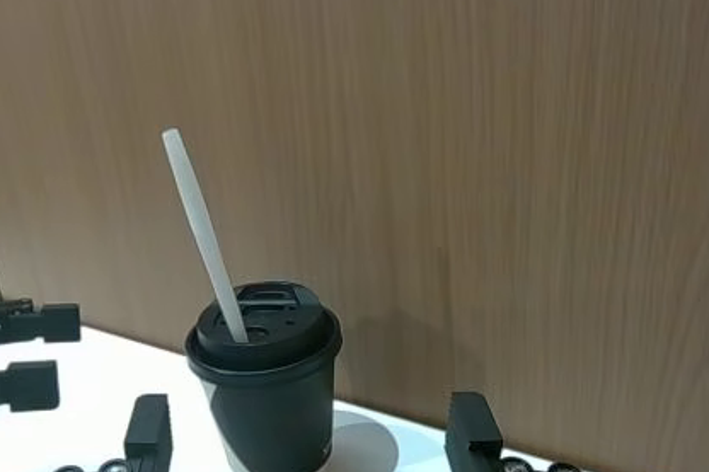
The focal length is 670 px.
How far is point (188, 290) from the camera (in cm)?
53.5
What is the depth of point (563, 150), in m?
0.33
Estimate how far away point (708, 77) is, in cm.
27.9
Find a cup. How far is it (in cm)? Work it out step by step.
Position in the image: (266, 384)
Edge pixels: (212, 411), (332, 363)
Span in pixels = √((332 − 212)² + (411 − 363)²) = 129 px
Physical span ≈ 7.2 cm
Depth = focal length × physical span / span in pixels = 670 × 7.2 / 129 = 37.4 cm
